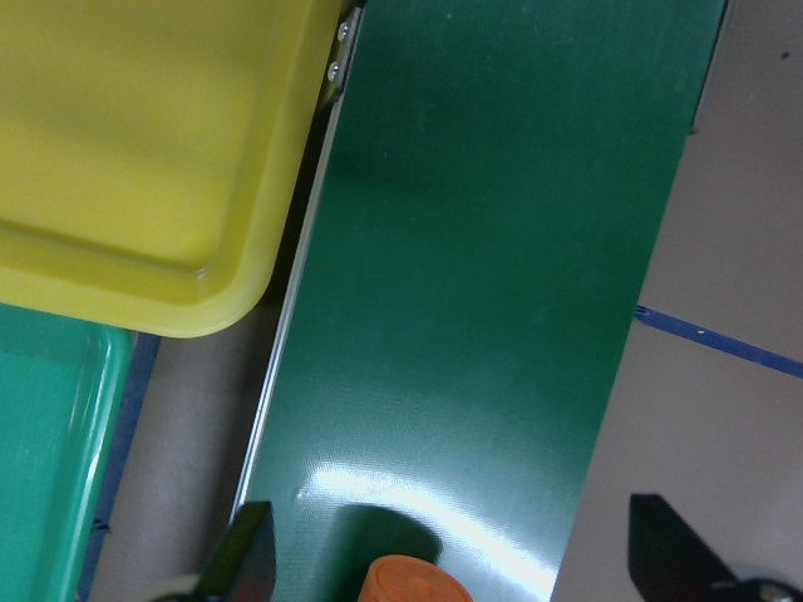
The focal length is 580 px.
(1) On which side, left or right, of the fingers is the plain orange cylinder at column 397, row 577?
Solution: Hmm, left.
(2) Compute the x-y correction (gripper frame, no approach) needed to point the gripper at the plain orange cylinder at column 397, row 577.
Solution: Move 1.5 centimeters to the left and 6.0 centimeters down.
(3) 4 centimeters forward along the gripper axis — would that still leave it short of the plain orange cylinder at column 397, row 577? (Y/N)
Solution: Y
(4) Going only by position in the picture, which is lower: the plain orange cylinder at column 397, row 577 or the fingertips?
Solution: In the picture, the plain orange cylinder at column 397, row 577 appears lower than the fingertips.
